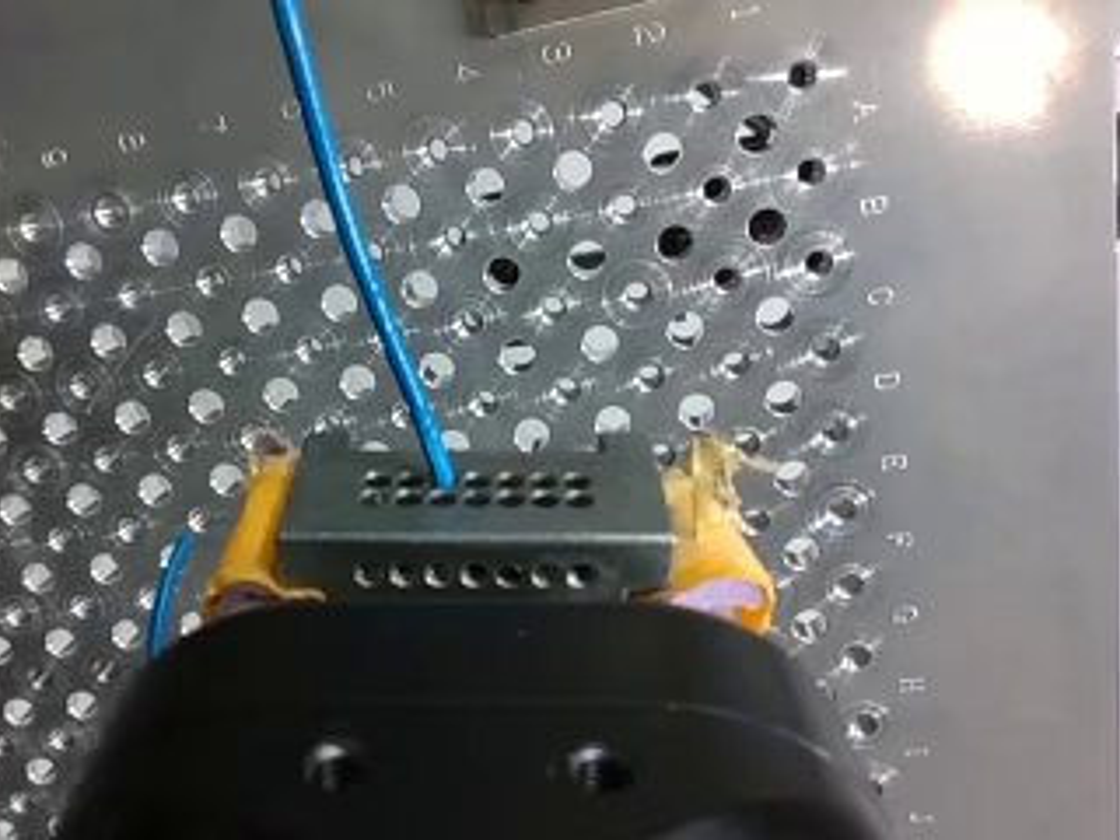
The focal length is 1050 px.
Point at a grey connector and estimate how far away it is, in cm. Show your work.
Location: (467, 547)
Opposite edges: (281, 527), (669, 518)
Apparent size = √((669 − 281)² + (527 − 518)²) = 388 px
Actual size ≈ 4.3 cm
Distance = focal length × actual size ÷ apparent size = 1050 × 4.3 ÷ 388 = 11.6 cm
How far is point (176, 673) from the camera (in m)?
0.08
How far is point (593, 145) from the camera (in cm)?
23.4
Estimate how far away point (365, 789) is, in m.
0.07
